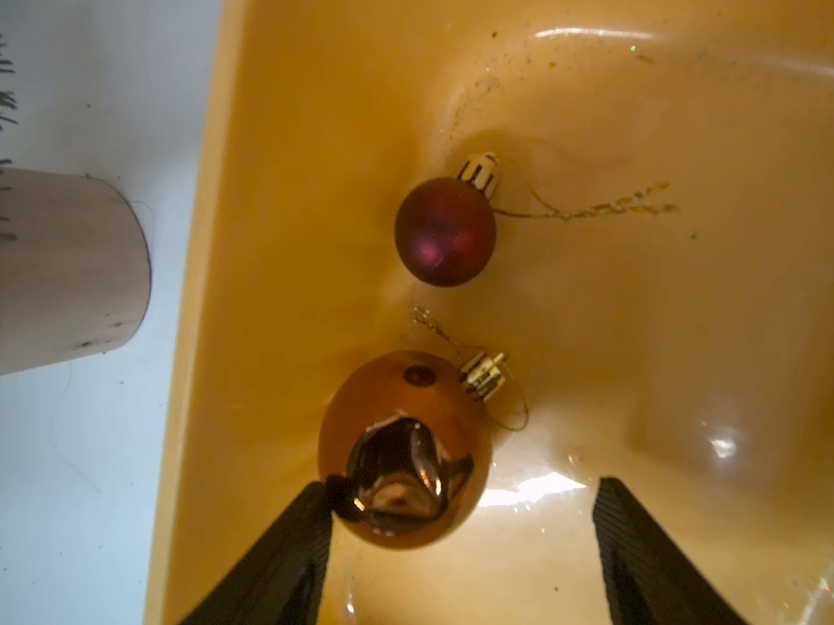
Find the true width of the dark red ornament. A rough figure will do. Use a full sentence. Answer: For the dark red ornament, the width is 27 mm.
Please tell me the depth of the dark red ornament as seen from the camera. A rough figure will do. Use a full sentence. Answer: The distance between the lens and the dark red ornament is 100 mm.
